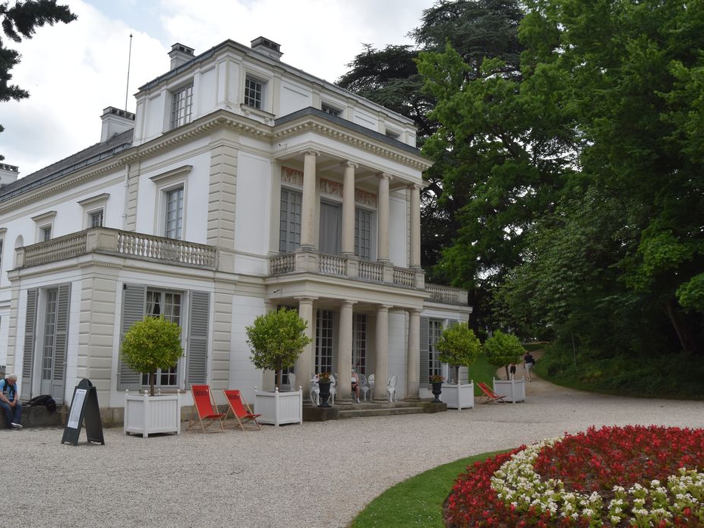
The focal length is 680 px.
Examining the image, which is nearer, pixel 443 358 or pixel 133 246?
pixel 133 246

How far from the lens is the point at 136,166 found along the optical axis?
23.7 m

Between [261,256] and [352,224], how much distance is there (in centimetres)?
304

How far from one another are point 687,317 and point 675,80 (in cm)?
1072

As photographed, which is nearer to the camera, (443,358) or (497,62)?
(443,358)

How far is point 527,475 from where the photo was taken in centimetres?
754

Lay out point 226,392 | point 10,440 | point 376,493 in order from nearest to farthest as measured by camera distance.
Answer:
point 376,493
point 10,440
point 226,392

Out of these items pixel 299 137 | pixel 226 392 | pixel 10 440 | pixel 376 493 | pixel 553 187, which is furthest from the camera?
pixel 553 187

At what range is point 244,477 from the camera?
377 inches

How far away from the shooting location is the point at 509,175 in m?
29.5

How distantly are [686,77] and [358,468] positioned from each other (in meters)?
14.5

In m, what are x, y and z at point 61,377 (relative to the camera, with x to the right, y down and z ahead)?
(-7.40, 2.89, 17.27)

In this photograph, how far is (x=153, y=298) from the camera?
18.1 meters

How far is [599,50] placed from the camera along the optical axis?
75.2 feet

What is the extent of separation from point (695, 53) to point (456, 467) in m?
16.8

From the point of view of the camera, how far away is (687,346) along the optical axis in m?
27.1

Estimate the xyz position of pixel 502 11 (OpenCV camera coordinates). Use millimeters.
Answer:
(8149, -13644, 37144)

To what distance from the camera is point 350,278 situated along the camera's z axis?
2089 centimetres

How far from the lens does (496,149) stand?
1207 inches

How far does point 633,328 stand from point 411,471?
2191cm

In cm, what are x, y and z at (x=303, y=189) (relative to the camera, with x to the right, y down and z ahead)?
(-147, -226, 2076)

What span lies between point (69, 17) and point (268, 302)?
1129cm

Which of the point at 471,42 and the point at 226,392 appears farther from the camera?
the point at 471,42
